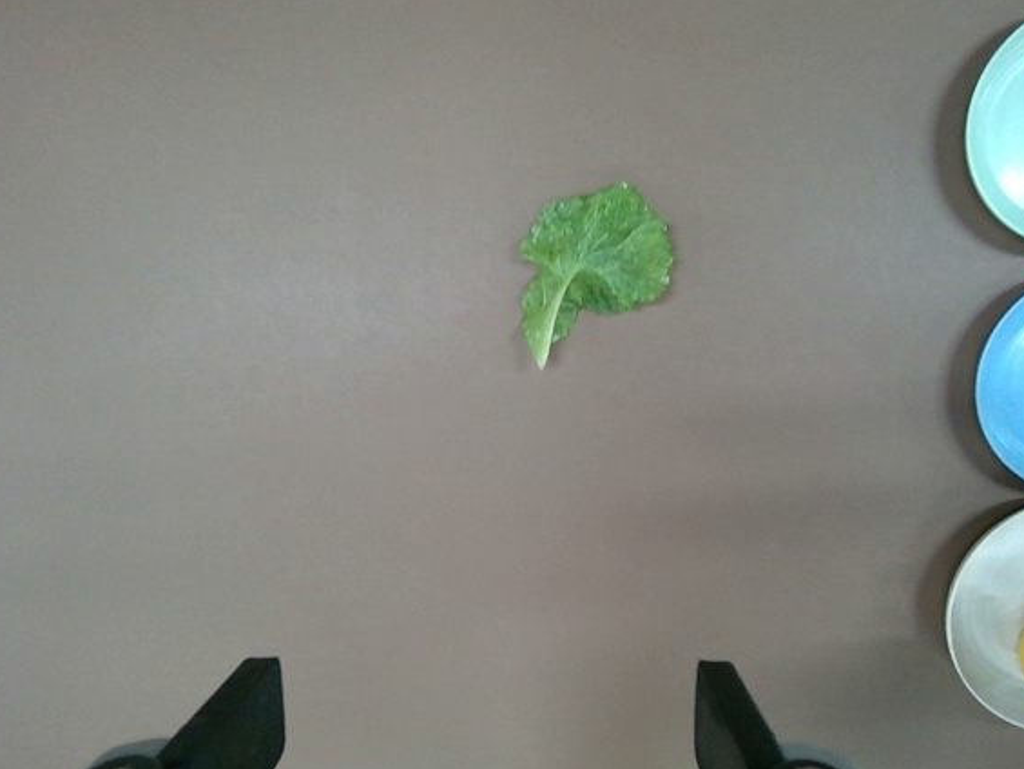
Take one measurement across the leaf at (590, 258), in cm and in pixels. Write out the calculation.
Physical span: about 13.9 cm
Edge pixels: (522, 299), (659, 217)
Span in pixels = sqrt((659 - 522)^2 + (299 - 217)^2) = 160 px
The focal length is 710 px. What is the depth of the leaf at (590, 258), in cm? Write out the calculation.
Depth = focal length * physical span / span in pixels = 710 * 13.9 / 160 = 61.7 cm
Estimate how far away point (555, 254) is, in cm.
62.1
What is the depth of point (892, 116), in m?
0.599
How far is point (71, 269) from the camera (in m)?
0.650
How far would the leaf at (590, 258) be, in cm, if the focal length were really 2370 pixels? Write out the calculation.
Depth = focal length * physical span / span in pixels = 2370 * 13.9 / 160 = 205.9 cm
